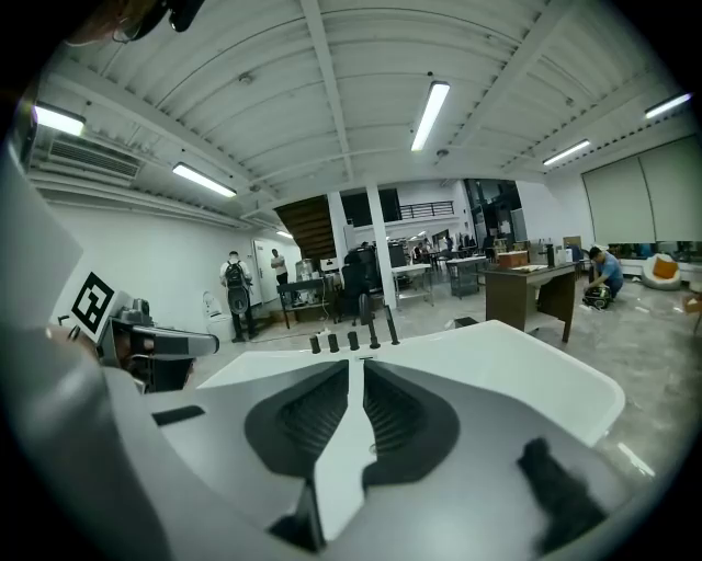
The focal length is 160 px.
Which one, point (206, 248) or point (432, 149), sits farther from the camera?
point (206, 248)

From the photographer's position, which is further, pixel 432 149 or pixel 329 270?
pixel 329 270

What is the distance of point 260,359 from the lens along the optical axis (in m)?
0.817

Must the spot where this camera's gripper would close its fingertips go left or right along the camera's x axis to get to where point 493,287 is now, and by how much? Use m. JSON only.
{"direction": "right", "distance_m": 1.242}

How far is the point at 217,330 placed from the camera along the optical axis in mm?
2697

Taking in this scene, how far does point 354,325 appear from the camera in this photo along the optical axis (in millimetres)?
2754

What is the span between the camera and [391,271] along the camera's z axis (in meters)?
3.291

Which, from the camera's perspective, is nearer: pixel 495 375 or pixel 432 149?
pixel 495 375

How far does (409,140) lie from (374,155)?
67.6 cm

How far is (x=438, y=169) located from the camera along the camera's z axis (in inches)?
118.67

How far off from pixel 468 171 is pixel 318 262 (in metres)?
4.598

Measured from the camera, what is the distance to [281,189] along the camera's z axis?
10.736 feet

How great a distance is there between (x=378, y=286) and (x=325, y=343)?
2050mm

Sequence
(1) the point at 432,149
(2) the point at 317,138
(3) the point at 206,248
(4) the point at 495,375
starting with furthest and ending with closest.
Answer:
(3) the point at 206,248, (1) the point at 432,149, (2) the point at 317,138, (4) the point at 495,375

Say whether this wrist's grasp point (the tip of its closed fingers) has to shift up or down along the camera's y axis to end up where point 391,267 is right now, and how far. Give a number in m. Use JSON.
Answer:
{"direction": "up", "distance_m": 0.311}

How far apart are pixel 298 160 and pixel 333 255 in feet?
8.233

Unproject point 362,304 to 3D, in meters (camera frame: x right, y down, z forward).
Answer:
(0.033, 0.087, 0.609)

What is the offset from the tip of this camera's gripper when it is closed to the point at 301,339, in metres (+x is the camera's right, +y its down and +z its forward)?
(-0.850, 0.903, 2.454)

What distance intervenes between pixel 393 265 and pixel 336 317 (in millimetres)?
1684

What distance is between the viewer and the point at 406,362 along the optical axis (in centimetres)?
65.6

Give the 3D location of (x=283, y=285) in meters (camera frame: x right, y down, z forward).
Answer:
(-1.368, 0.093, 3.099)

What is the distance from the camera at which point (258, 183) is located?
2630 millimetres

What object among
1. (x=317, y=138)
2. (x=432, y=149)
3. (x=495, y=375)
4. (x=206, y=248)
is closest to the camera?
(x=495, y=375)

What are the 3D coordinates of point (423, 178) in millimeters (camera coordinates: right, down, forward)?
(1547, -2265, 3155)

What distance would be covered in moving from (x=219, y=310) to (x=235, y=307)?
79.3 centimetres

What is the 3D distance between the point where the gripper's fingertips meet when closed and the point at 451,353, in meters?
0.734

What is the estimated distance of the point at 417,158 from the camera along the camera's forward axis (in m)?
2.771
